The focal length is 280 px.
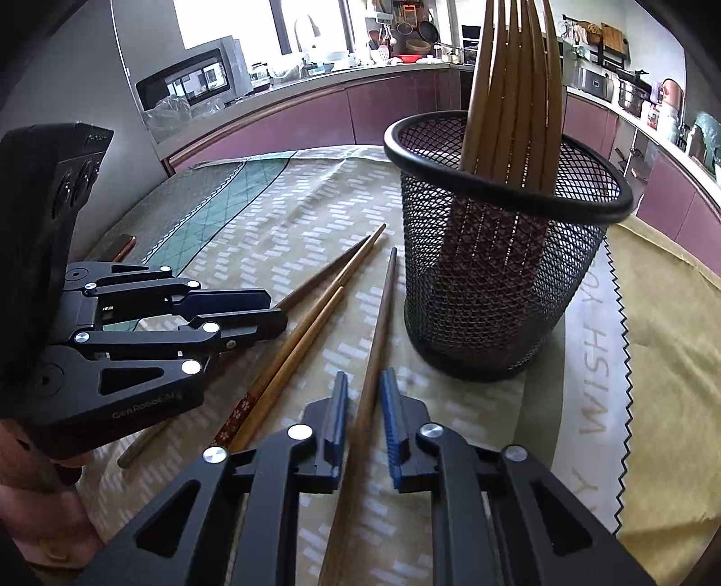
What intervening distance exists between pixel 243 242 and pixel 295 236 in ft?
0.160

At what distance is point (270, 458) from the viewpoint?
6.4 cm

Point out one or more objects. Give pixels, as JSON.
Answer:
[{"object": "mesh holder", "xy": [505, 280]}]

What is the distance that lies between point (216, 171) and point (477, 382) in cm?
43.4

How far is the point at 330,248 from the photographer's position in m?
0.193

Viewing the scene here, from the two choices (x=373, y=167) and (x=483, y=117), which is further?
(x=373, y=167)

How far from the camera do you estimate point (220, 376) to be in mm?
141

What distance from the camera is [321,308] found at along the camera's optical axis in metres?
0.157

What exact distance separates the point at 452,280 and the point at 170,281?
141 millimetres

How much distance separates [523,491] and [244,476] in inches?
2.87

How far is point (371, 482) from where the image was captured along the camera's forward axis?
3.94 inches

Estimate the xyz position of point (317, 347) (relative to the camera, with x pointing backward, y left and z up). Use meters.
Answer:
(-0.144, 0.024, -0.019)

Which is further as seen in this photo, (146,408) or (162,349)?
(162,349)

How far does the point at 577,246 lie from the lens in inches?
2.43

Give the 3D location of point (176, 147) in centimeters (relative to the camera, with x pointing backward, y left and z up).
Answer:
(-43.7, 42.1, 37.3)

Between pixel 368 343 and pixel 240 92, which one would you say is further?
pixel 240 92

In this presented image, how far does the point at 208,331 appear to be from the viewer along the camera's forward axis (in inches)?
4.17

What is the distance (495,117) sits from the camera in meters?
0.085
